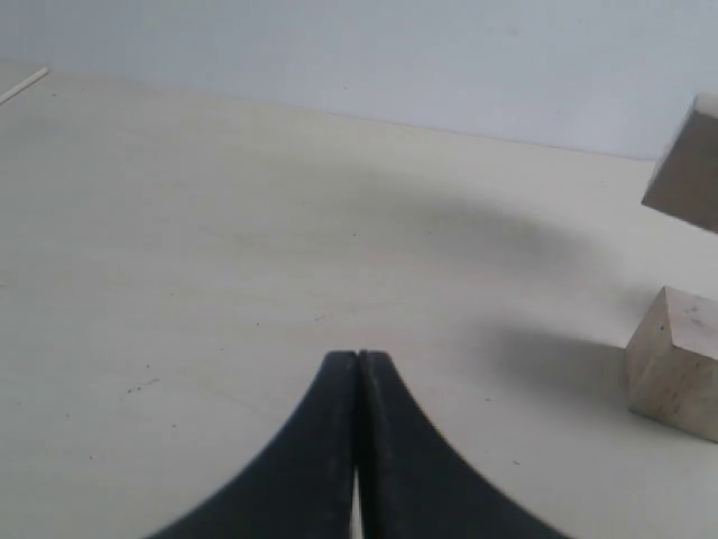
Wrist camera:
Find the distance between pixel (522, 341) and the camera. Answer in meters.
0.377 meters
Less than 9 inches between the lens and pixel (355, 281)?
no
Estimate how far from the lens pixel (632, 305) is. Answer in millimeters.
425 millimeters
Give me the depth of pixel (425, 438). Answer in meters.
0.082 meters
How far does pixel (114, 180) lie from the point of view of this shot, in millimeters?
491 millimeters
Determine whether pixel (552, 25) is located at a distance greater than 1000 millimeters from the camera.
no
